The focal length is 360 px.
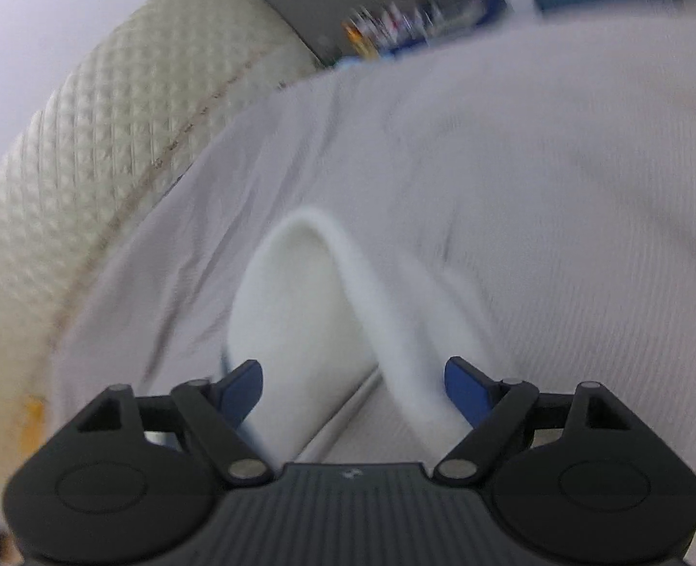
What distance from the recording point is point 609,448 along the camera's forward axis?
0.170 feet

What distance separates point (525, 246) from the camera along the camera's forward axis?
0.171m

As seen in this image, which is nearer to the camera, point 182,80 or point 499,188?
point 499,188

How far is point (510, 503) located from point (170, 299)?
472 mm

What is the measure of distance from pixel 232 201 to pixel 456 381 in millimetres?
446

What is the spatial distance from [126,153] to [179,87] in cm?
22.2

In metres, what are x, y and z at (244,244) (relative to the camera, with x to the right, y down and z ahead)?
(-0.124, -0.046, 0.411)

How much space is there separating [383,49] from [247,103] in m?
0.442

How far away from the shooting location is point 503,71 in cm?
24.6

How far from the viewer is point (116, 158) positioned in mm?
700

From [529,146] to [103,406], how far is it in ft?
0.811

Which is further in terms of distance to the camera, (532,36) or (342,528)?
(532,36)

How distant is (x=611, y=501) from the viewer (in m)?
0.039

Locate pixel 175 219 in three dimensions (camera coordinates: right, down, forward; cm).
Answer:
(-26.6, -9.7, 49.7)

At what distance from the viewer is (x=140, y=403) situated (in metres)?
0.076

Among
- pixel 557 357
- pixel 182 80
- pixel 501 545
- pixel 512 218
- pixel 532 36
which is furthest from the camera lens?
pixel 182 80

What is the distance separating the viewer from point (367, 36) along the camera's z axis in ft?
3.084

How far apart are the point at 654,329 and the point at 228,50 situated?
1070 millimetres

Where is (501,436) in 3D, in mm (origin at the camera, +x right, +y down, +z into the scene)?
(32, 32, 64)

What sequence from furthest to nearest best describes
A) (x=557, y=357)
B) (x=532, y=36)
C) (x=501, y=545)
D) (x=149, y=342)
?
(x=149, y=342) > (x=532, y=36) > (x=557, y=357) > (x=501, y=545)

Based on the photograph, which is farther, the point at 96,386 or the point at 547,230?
the point at 96,386

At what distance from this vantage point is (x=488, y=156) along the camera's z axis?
0.214 metres

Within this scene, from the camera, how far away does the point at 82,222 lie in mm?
676
